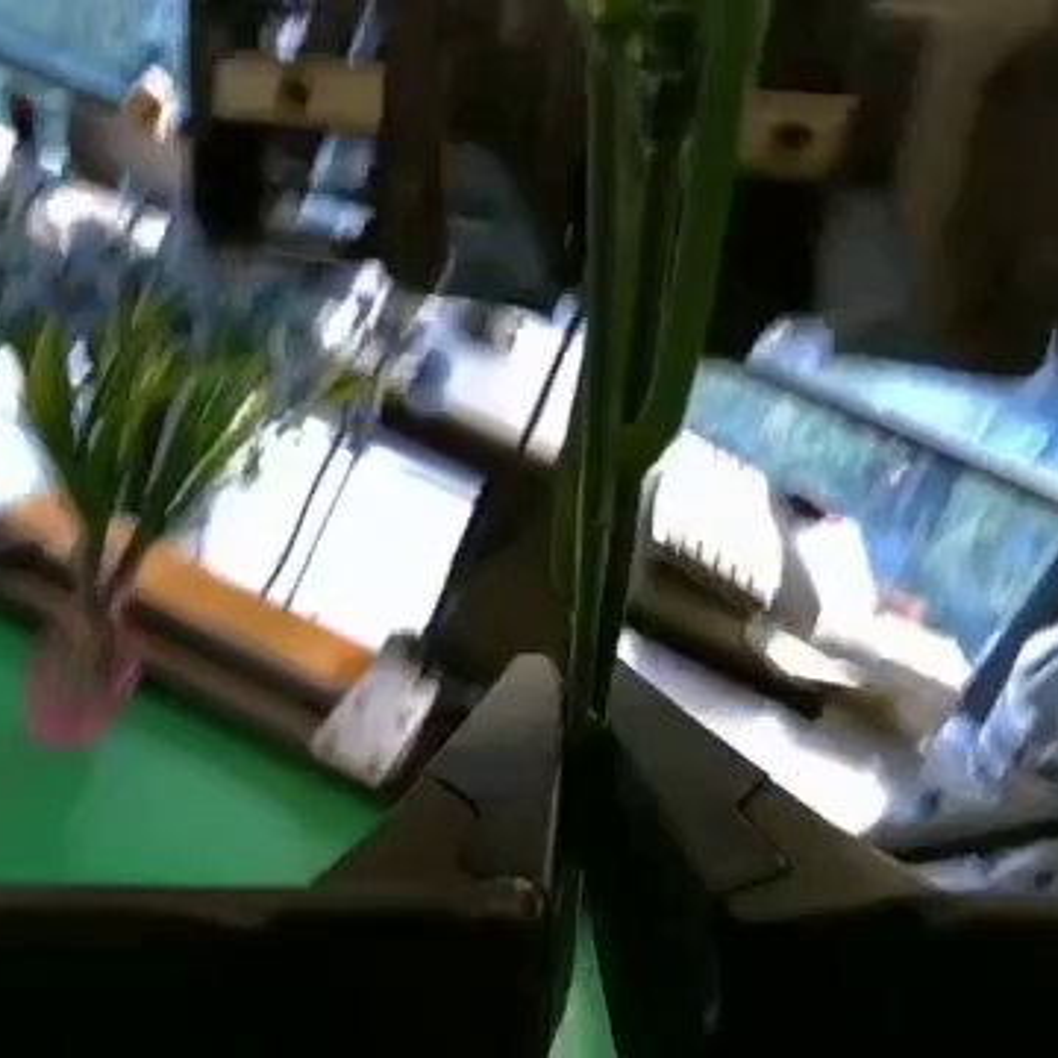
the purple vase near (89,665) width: 5.6 centimetres
